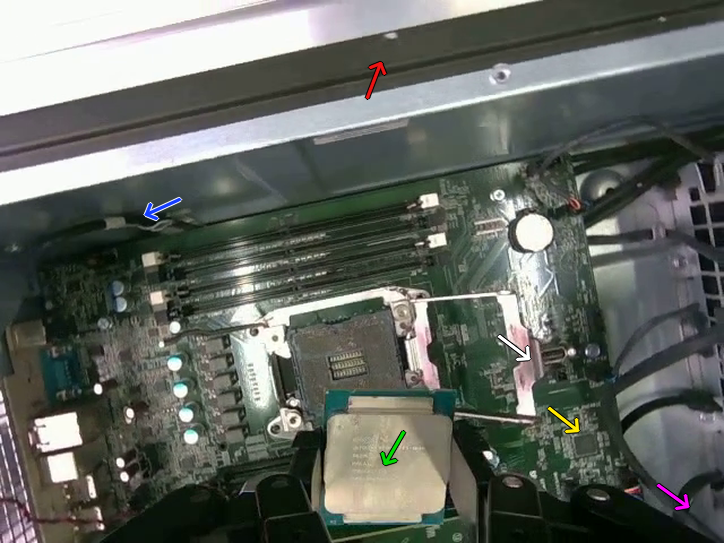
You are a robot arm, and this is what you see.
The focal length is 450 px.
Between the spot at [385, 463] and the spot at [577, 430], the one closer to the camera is the spot at [385, 463].
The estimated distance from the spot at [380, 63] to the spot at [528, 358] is 20 cm.
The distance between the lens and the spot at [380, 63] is 10 cm.
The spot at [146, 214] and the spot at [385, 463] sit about 16 cm from each other.
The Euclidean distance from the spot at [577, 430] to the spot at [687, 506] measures 7 cm.
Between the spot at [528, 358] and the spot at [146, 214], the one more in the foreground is the spot at [146, 214].
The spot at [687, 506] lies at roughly 24 cm from the camera.
